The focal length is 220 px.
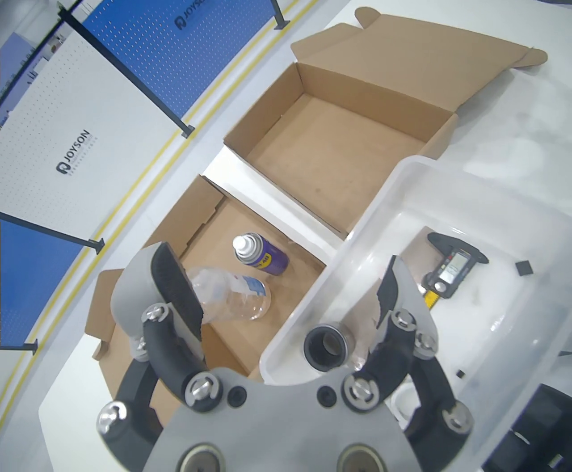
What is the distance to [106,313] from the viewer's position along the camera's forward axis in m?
0.423

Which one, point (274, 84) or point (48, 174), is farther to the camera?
point (48, 174)

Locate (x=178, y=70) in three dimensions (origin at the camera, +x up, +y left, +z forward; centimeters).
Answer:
(155.2, 92.1, 180.5)

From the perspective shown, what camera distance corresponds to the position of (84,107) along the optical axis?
153.1cm

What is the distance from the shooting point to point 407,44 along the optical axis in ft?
1.230

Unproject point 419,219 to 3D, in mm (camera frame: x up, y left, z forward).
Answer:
(37, -195, 299)

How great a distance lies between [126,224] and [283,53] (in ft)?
7.350

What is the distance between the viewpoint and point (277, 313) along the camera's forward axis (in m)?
0.338

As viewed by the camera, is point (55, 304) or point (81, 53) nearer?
point (81, 53)

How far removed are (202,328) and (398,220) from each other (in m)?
0.356

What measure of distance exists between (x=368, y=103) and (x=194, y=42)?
2.266 m

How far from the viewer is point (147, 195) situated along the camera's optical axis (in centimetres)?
210.9

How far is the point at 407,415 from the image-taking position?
0.239 meters

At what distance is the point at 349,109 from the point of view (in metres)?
0.397

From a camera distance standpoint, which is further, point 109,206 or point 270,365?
point 109,206

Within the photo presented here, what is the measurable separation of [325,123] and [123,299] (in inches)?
17.37

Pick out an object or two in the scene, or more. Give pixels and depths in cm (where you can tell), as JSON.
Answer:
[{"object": "black cylindrical bushing", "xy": [327, 347], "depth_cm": 28.2}, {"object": "digital caliper", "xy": [452, 270], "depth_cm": 25.3}, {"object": "blue spray can", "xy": [261, 255], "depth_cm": 27.8}, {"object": "clear plastic bin", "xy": [446, 179]}, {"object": "clear bottle", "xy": [230, 293]}]

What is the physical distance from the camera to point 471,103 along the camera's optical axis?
31.6 cm
